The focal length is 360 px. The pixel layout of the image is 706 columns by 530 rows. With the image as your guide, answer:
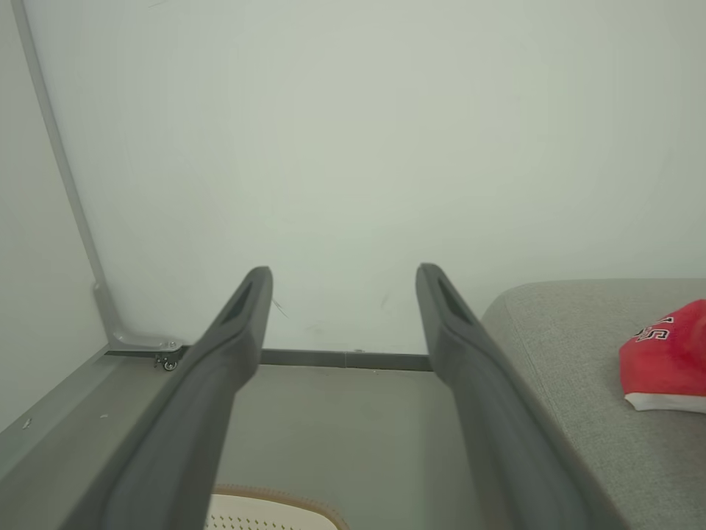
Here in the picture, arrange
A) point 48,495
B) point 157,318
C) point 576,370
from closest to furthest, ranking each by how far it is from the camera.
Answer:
point 576,370 → point 48,495 → point 157,318

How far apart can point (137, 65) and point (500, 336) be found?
85.3cm

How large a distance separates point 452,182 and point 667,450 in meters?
0.56

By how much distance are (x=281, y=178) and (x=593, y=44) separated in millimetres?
586

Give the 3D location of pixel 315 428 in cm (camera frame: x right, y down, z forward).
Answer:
(-8.0, 35.9, 76.9)

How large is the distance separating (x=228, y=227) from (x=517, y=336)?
0.65 meters

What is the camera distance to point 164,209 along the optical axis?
84.9 centimetres

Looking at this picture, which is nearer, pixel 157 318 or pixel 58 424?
pixel 58 424

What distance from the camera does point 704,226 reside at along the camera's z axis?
69.9 cm

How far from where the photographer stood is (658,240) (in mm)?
721

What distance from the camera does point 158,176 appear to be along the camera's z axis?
820mm

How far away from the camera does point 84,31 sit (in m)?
0.72

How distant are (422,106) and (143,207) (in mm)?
668

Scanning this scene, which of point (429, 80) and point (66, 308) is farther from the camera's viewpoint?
point (66, 308)

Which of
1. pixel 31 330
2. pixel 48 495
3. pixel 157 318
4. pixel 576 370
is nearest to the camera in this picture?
pixel 576 370

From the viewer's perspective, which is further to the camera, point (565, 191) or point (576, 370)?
point (565, 191)

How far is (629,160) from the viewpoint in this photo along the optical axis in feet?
2.22

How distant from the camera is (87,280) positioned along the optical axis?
0.90 metres

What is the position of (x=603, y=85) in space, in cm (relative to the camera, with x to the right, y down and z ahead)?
(41.3, -29.6, 63.7)

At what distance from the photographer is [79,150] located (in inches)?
32.41

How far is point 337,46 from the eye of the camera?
0.67m

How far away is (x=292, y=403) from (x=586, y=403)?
652mm

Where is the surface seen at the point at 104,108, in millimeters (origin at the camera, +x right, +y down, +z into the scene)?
(-547, -347, 779)
